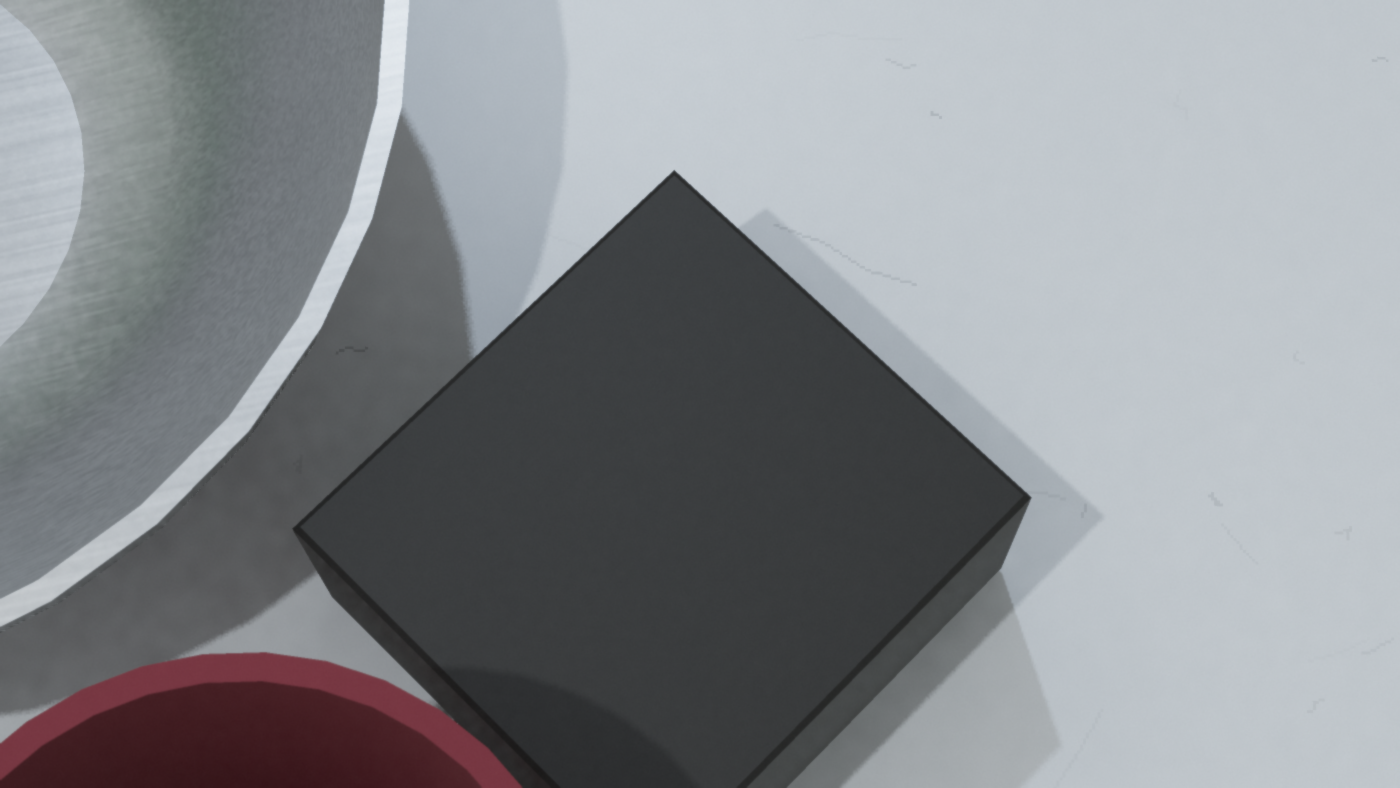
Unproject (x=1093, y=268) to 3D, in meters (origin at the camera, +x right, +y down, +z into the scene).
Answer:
(0.056, -0.018, 0.380)

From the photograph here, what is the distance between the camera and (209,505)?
370mm

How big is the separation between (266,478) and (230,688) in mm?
100

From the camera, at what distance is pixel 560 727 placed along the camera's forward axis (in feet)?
1.06

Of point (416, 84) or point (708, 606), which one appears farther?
point (416, 84)

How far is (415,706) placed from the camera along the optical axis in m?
0.27

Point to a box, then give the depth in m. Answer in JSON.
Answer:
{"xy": [665, 521], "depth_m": 0.330}

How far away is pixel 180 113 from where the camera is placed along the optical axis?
38.0cm

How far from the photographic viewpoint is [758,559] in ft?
1.08

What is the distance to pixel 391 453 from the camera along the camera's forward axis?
0.33m

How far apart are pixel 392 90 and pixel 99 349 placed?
6.9 centimetres

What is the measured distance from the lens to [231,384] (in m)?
0.34

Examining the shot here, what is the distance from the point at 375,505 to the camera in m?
0.33

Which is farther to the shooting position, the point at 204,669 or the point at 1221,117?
the point at 1221,117

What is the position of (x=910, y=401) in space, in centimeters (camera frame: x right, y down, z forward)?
(2.6, 0.1, 33.4)

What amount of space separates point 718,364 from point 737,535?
2.2 centimetres

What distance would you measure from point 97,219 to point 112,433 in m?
0.04

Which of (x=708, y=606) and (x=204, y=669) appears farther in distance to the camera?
(x=708, y=606)
